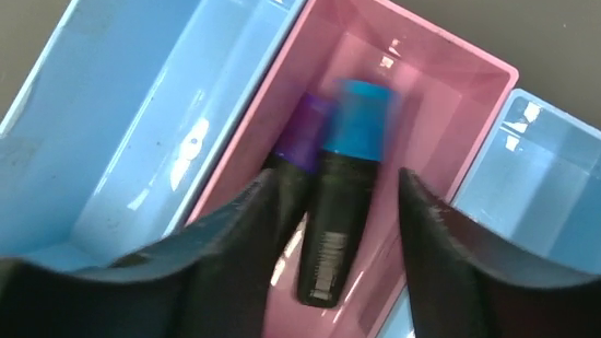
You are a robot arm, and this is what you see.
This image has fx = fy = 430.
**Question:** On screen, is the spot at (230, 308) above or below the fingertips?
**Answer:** below

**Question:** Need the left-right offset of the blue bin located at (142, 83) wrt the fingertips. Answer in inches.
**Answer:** 3.8 left

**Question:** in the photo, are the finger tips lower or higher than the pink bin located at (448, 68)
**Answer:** lower

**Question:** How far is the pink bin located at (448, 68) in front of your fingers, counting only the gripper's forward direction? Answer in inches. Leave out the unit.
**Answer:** 2.0

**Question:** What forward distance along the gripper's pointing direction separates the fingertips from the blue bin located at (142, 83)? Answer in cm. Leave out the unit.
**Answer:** 6.8

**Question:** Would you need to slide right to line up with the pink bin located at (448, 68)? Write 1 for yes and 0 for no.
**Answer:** 1

